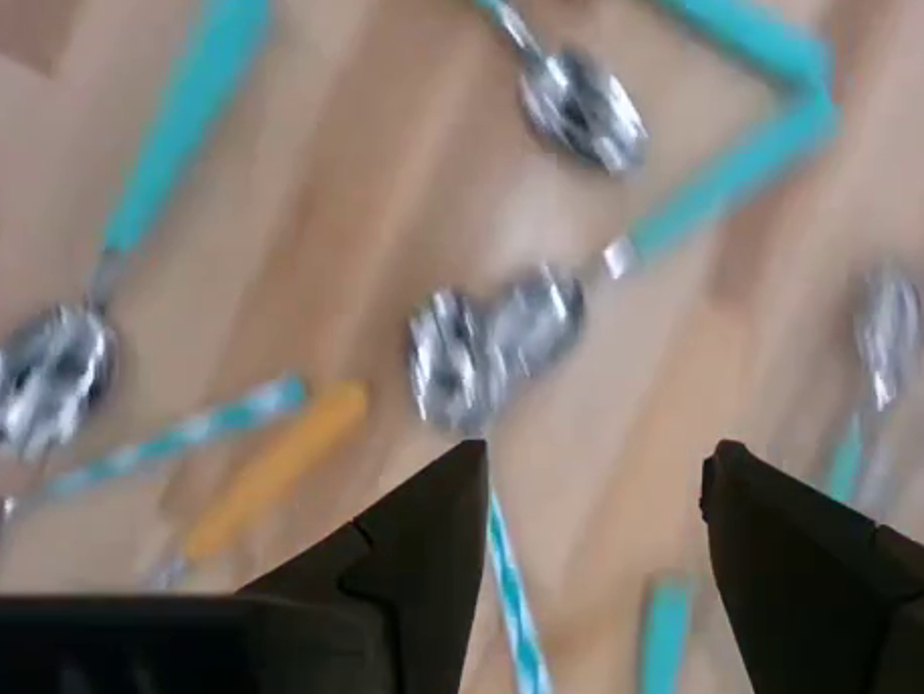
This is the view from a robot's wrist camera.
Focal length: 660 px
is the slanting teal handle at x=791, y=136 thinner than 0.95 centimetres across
no
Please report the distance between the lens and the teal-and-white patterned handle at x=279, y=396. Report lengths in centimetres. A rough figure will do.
26 centimetres
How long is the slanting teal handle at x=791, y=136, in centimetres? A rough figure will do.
12 centimetres
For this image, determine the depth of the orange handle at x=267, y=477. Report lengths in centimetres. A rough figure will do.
27 centimetres
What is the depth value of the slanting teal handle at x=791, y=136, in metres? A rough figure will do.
0.30 metres
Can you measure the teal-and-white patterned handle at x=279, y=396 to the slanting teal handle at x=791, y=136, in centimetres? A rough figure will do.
25 centimetres
